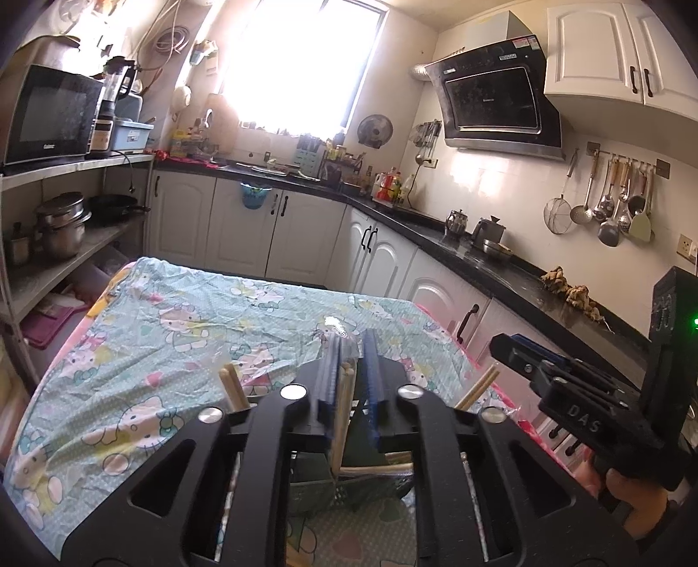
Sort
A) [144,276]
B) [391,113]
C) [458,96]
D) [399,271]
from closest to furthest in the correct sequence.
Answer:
[144,276]
[399,271]
[458,96]
[391,113]

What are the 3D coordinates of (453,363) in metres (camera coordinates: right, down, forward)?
(0.219, 0.177, 0.510)

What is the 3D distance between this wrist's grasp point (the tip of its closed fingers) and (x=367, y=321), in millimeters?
452

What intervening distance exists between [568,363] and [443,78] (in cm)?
172.0

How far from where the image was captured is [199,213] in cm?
137.3

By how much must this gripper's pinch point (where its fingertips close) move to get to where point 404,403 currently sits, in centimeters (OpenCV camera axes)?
(1.7, 0.2, -5.9)

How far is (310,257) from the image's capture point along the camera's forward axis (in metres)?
1.734

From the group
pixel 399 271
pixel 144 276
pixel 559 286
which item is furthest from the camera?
pixel 399 271

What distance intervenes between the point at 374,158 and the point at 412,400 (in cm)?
225.5

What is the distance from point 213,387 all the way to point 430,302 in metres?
0.716

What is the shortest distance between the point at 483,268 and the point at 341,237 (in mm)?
1102

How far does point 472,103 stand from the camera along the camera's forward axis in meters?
1.153

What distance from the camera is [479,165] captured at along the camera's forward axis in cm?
134.8

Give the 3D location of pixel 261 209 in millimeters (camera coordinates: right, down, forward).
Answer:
(-508, -407, 1494)

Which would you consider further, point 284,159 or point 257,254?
point 284,159

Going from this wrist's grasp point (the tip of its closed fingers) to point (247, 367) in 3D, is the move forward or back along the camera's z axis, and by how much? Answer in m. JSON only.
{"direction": "forward", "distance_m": 0.224}

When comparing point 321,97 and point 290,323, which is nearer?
point 290,323

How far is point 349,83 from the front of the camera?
72.52 inches

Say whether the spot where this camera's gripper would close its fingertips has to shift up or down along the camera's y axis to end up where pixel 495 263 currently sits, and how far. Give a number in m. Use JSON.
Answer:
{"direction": "up", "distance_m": 0.087}

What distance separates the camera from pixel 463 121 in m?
1.316

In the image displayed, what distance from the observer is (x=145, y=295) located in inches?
15.98

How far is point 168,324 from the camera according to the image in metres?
0.370

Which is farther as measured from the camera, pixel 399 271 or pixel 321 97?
pixel 321 97

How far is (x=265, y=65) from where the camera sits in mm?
1577

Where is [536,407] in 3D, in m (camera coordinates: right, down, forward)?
(0.413, 0.284, 0.433)

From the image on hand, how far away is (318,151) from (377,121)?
555 mm

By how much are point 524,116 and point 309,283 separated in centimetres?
163.3
